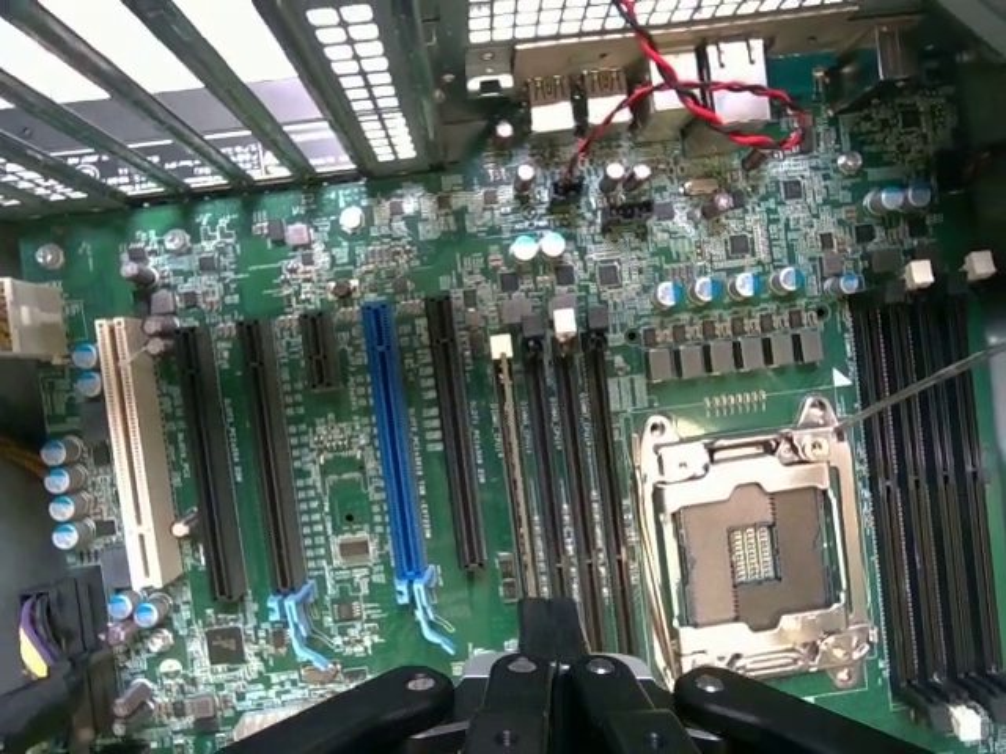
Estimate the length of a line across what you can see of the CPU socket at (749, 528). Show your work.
Actual size ≈ 8.3 cm
Endpoints: (738, 437), (768, 676)
Size in the image = √((768 − 738)² + (676 − 437)²) = 241 px
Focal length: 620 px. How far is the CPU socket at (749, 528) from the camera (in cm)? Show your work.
Distance from the camera = focal length × actual size / size in the image = 620 × 8.3 / 241 = 21.4 cm
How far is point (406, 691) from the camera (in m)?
0.088
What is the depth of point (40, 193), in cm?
18.5
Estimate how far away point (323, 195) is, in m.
0.207
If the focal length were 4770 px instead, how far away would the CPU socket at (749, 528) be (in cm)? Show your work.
Distance from the camera = focal length × actual size / size in the image = 4770 × 8.3 / 241 = 164.3 cm
